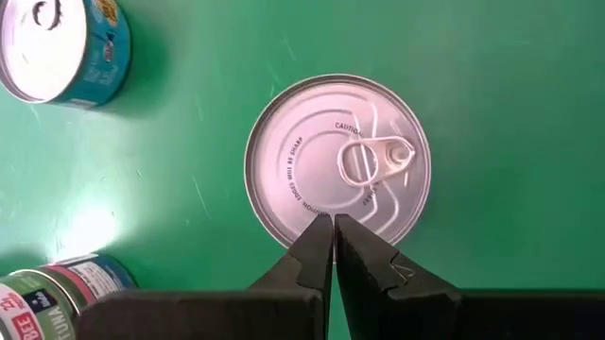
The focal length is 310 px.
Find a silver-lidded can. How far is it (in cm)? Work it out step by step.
Pixel: (337, 161)
Endpoints: (245, 162), (430, 157)
Span in pixels = sqrt((430 - 245)^2 + (162 - 157)^2) = 185 px
Physical span ≈ 8.3 cm
Depth = focal length * physical span / span in pixels = 310 * 8.3 / 185 = 13.9 cm
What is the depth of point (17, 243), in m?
0.254
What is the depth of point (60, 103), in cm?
19.3
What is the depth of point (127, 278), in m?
0.213
